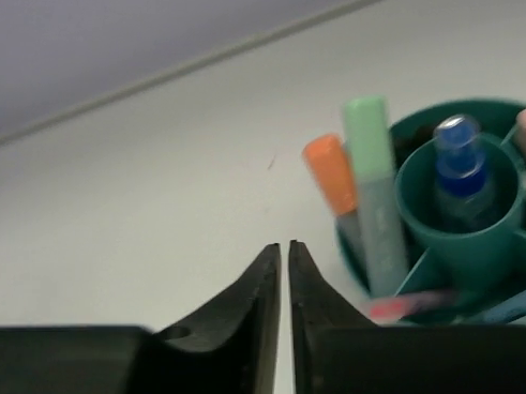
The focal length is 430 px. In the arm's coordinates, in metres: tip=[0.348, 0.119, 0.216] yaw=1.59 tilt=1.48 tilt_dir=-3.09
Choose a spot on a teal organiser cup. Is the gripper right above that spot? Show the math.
Teal organiser cup: pixel (492, 263)
Where the gripper would land: (410, 365)
Offset right in the image ≈ 0.067 m
Offset up in the image ≈ 0.031 m
Image right, in the arm's axes = (cos(yaw), sin(yaw)) = (cos(1.59), sin(1.59)) = (-0.019, 1.000)
Image up, in the arm's axes = (-sin(yaw), cos(yaw)) = (-1.000, -0.019)
Move = offset right × image right + offset up × image up = 0.067 × (-0.019, 1.000) + 0.031 × (-1.000, -0.019) = (-0.032, 0.066) m
Goal = tip + move = (0.348, 0.119) + (-0.032, 0.066) = (0.316, 0.185) m
Length of the move = √((-0.032)² + 0.066²) = 0.073 m
Lined up (within 0.02 m)? 0.073 ≥ 0.02, so no
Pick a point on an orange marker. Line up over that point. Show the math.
Orange marker: pixel (325, 156)
Where the gripper would land: (410, 365)
Offset right in the image ≈ -0.004 m
Offset up in the image ≈ 0.086 m
Image right, in the arm's axes = (cos(yaw), sin(yaw)) = (cos(1.59), sin(1.59)) = (-0.019, 1.000)
Image up, in the arm's axes = (-sin(yaw), cos(yaw)) = (-1.000, -0.019)
Move = offset right × image right + offset up × image up = -0.004 × (-0.019, 1.000) + 0.086 × (-1.000, -0.019) = (-0.086, -0.006) m
Goal = tip + move = (0.348, 0.119) + (-0.086, -0.006) = (0.262, 0.113) m
Length of the move = √((-0.086)² + (-0.006)²) = 0.086 m
Lined up already (within 0.02 m)? 0.086 ≥ 0.02, so no
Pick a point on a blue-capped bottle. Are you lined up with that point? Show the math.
Blue-capped bottle: pixel (465, 188)
Where the gripper would land: (410, 365)
Offset right in the image ≈ 0.063 m
Offset up in the image ≈ 0.050 m
Image right, in the arm's axes = (cos(yaw), sin(yaw)) = (cos(1.59), sin(1.59)) = (-0.019, 1.000)
Image up, in the arm's axes = (-sin(yaw), cos(yaw)) = (-1.000, -0.019)
Move = offset right × image right + offset up × image up = 0.063 × (-0.019, 1.000) + 0.050 × (-1.000, -0.019) = (-0.051, 0.062) m
Goal = tip + move = (0.348, 0.119) + (-0.051, 0.062) = (0.297, 0.181) m
Length of the move = √((-0.051)² + 0.062²) = 0.080 m
Lined up (within 0.02 m)? 0.080 ≥ 0.02, so no
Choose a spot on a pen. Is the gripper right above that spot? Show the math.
Pen: pixel (365, 119)
Where the gripper would land: (410, 365)
Offset right in the image ≈ 0.025 m (as if seen from straight overhead; perspective puts the point's pixel left of the landing spot)
Offset up in the image ≈ 0.094 m
Image right, in the arm's axes = (cos(yaw), sin(yaw)) = (cos(1.59), sin(1.59)) = (-0.019, 1.000)
Image up, in the arm's axes = (-sin(yaw), cos(yaw)) = (-1.000, -0.019)
Move = offset right × image right + offset up × image up = 0.025 × (-0.019, 1.000) + 0.094 × (-1.000, -0.019) = (-0.094, 0.023) m
Goal = tip + move = (0.348, 0.119) + (-0.094, 0.023) = (0.254, 0.142) m
Length of the move = √((-0.094)² + 0.023²) = 0.097 m
Lined up (within 0.02 m)? 0.097 ≥ 0.02, so no
